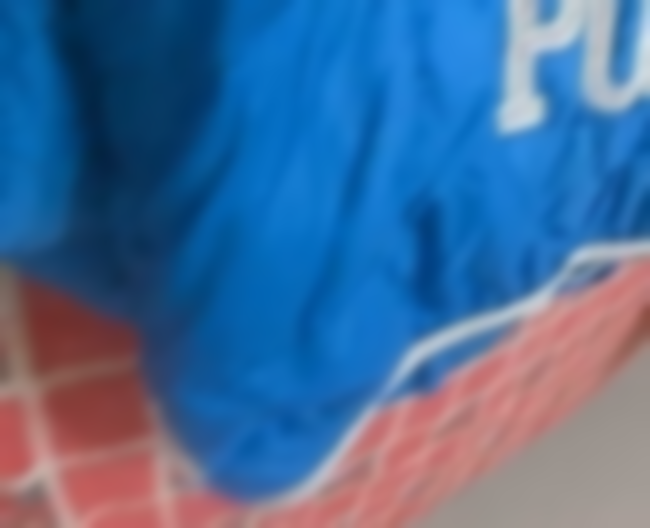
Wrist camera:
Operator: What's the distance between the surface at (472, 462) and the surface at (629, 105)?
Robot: 406 millimeters or so.
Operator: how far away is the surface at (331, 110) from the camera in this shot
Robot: Approximately 106 millimeters.
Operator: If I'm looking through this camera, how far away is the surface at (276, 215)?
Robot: The surface at (276, 215) sits about 103 millimeters away.
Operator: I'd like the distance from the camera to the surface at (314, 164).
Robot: Its depth is about 107 millimeters.
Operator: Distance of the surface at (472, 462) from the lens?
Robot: About 528 millimeters.
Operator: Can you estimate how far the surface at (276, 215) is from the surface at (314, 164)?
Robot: That's roughly 12 millimeters.
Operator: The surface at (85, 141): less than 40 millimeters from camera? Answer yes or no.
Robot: No.
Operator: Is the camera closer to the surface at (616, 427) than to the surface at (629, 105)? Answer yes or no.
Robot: No.
